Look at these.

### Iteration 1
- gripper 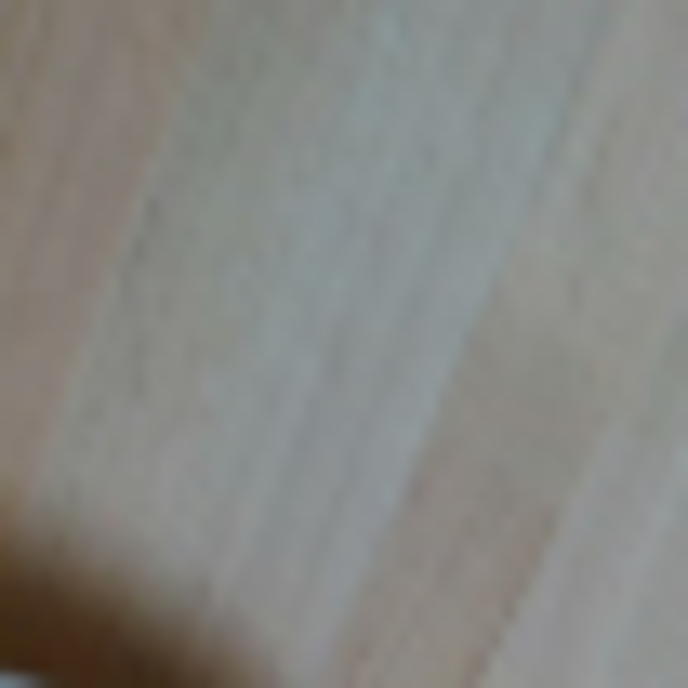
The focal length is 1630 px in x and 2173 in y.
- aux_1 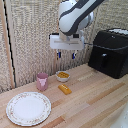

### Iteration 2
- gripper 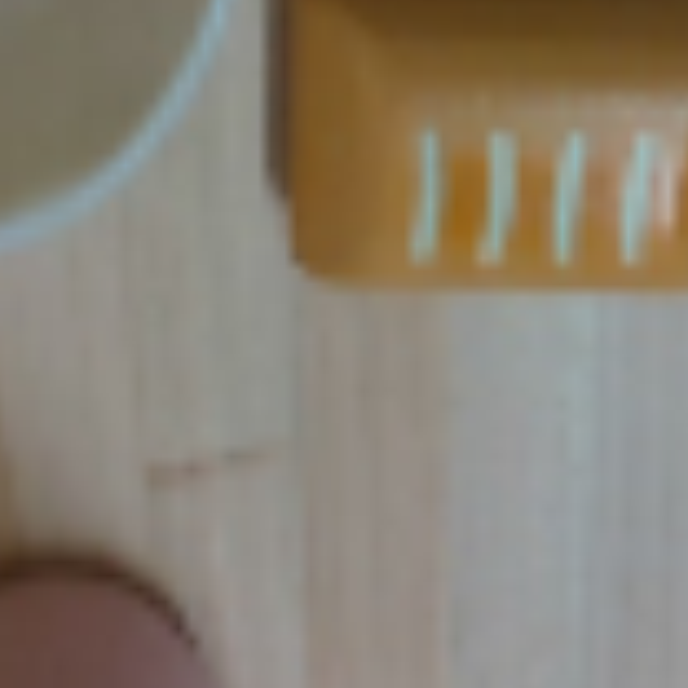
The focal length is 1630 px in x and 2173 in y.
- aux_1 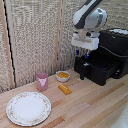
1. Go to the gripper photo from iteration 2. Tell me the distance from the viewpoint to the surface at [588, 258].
Estimated at 32.2 centimeters.
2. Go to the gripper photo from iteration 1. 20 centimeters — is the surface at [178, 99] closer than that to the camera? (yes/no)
no
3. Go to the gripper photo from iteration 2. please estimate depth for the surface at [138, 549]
Around 38.7 centimeters.
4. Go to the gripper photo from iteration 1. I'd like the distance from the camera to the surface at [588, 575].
That's 35.6 centimeters.
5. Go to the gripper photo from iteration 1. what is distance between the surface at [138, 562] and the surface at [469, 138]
I get 9.9 centimeters.
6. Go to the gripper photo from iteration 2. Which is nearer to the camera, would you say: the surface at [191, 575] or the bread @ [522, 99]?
Pretty sure it's the bread @ [522, 99].
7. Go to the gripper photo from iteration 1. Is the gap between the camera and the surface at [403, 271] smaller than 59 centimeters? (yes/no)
yes
